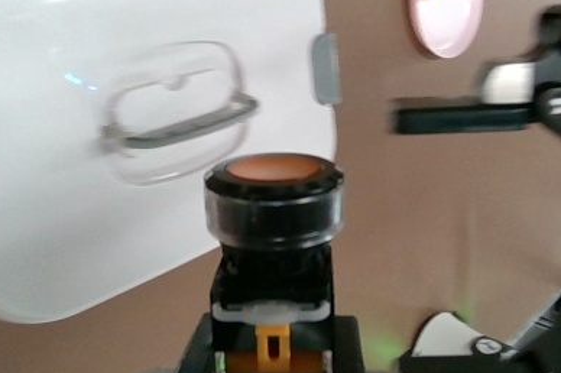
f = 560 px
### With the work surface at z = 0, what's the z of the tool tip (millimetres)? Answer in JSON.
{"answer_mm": 402}

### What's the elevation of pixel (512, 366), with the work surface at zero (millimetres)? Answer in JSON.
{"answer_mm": 440}

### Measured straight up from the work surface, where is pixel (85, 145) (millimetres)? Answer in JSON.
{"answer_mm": 154}

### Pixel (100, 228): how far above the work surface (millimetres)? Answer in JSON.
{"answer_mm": 154}

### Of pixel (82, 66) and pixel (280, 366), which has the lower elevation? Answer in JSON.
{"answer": "pixel (82, 66)"}

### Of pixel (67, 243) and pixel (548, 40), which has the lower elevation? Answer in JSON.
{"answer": "pixel (67, 243)"}

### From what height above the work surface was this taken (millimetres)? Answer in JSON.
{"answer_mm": 515}

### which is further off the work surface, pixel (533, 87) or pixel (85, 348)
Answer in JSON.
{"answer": "pixel (533, 87)"}

